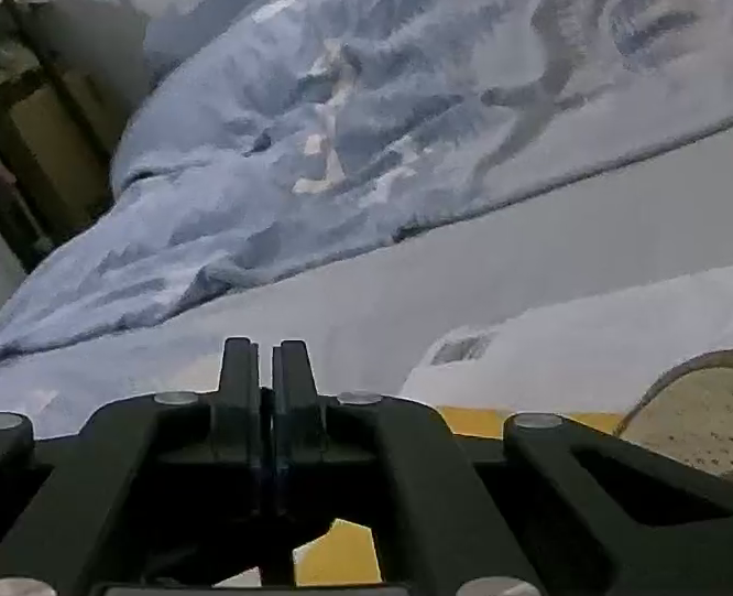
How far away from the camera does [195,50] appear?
1.385 metres

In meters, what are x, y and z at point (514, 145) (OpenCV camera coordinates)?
(0.122, -0.121, 0.659)

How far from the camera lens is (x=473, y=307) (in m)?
0.502

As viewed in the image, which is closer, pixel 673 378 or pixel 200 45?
pixel 673 378

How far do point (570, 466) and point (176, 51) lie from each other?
1466 mm

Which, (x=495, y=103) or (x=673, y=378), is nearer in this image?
(x=673, y=378)

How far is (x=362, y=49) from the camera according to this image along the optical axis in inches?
35.84

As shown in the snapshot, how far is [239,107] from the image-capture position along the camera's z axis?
1116mm

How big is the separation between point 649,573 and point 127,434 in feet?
0.181

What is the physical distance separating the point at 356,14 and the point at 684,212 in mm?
594

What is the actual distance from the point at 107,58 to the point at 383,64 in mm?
1037

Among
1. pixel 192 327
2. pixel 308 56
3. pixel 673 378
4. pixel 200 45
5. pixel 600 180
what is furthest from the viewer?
pixel 200 45

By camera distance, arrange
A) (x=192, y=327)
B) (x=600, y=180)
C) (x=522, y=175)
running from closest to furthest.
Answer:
1. (x=600, y=180)
2. (x=522, y=175)
3. (x=192, y=327)

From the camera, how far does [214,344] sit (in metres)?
0.662

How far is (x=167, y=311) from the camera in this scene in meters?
0.788

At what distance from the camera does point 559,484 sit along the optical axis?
7.9 cm

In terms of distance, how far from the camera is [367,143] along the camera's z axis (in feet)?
2.688

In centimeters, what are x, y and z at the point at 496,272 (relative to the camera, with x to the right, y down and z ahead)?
(8.3, -1.5, 52.2)

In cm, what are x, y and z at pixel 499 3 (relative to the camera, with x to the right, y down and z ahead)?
(13.7, -28.5, 77.3)

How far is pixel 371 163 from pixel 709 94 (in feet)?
1.149

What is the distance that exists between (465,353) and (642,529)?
340 millimetres

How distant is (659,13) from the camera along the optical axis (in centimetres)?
66.6
